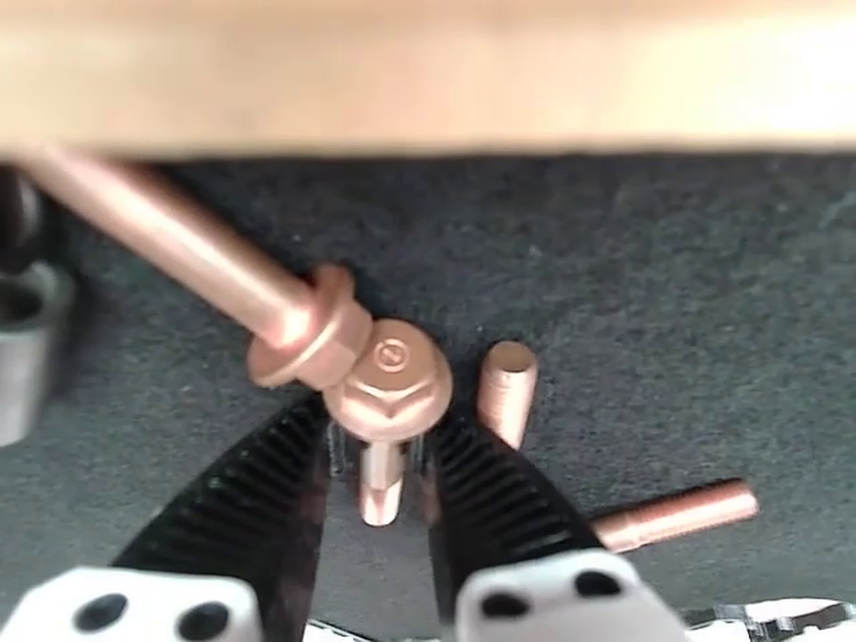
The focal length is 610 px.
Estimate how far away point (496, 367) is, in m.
0.11
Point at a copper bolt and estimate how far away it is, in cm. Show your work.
Pixel: (310, 331)
Edges: (118, 162), (349, 370)
Apparent span = √((349 - 118)² + (370 - 162)²) = 311 px
True span ≈ 4.2 cm
Depth = focal length · true span / apparent span = 610 · 4.2 / 311 = 8.2 cm
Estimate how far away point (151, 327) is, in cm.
10.4
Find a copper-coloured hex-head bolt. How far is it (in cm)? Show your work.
Pixel: (510, 367)
Edges: (479, 387), (532, 398)
Apparent span = √((532 - 479)² + (398 - 387)²) = 54 px
True span ≈ 1.0 cm
Depth = focal length · true span / apparent span = 610 · 1.0 / 54 = 11.3 cm
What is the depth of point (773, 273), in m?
0.09
